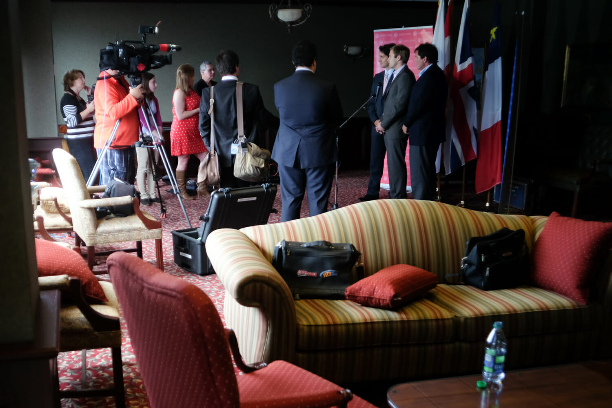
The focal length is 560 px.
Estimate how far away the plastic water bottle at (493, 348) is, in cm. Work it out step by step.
Endpoints: (496, 321), (493, 382)
True span ≈ 21.7 cm
Span in the image = √((496 − 493)² + (382 − 321)²) = 61 px
Depth = focal length × true span / span in the image = 560 × 21.7 / 61 = 199.2 cm
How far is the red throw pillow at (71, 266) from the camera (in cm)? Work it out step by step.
Endpoints: (34, 239), (107, 300)
True span ≈ 35.9 cm
Span in the image = √((107 − 34)² + (300 − 239)²) = 95 px
Depth = focal length × true span / span in the image = 560 × 35.9 / 95 = 211.6 cm
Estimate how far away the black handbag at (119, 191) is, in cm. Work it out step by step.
Endpoints: (117, 178), (99, 219)
True span ≈ 30.7 cm
Span in the image = √((117 − 99)² + (219 − 178)²) = 45 px
Depth = focal length × true span / span in the image = 560 × 30.7 / 45 = 382.0 cm
